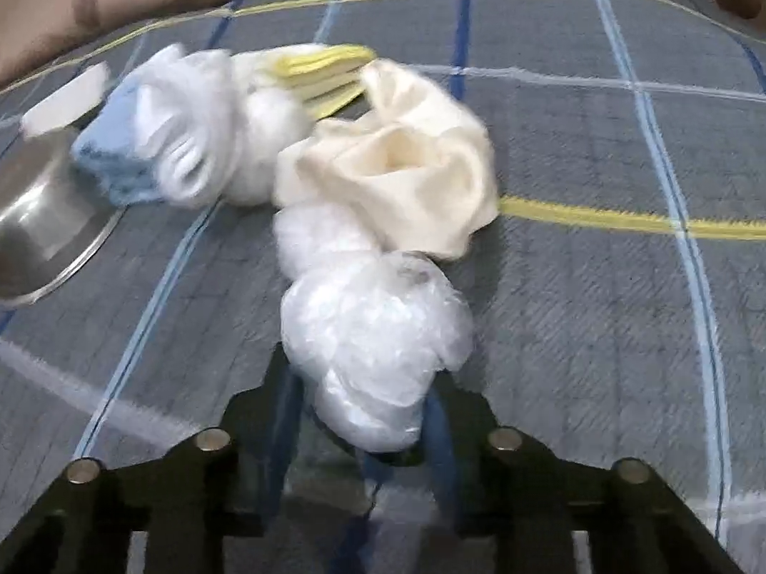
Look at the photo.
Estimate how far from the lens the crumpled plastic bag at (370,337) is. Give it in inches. 4.0 in
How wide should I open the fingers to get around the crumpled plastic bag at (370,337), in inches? 1.7 in
